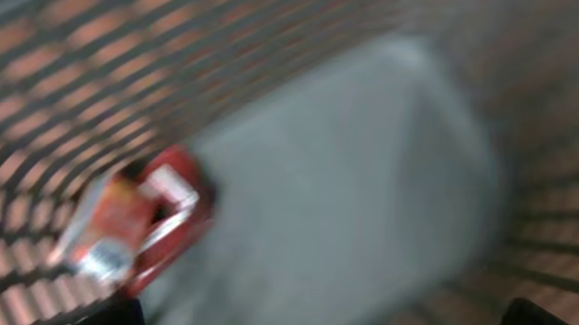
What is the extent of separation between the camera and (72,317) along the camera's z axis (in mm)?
308

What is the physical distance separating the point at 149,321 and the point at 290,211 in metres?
0.155

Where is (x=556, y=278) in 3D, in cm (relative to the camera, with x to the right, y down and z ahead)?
(17.9, 7.8, 27.0)

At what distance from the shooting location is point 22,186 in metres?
0.302

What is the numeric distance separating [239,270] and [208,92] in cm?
15.9

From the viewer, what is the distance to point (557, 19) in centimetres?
26.5

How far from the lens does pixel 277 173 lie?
39.8cm

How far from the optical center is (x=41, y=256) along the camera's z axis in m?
0.313

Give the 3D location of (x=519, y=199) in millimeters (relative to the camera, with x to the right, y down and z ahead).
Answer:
(205, 33, 364)

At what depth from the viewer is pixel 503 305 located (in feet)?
0.944

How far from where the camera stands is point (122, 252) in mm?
337

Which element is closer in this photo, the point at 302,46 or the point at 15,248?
the point at 15,248

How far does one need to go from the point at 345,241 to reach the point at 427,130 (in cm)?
13.1

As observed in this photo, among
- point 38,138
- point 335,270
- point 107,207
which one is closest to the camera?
point 38,138

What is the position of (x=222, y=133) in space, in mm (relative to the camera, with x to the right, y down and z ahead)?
(-62, -27, 406)

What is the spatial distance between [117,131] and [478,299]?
301 millimetres

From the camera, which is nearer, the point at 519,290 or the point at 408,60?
the point at 519,290

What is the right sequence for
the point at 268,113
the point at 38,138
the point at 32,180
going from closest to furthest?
the point at 38,138
the point at 32,180
the point at 268,113

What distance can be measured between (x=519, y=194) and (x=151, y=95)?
0.315 metres

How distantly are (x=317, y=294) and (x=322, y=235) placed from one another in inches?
2.05

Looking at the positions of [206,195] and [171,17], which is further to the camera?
[206,195]

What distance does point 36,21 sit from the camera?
0.205m

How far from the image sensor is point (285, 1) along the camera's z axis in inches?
11.17
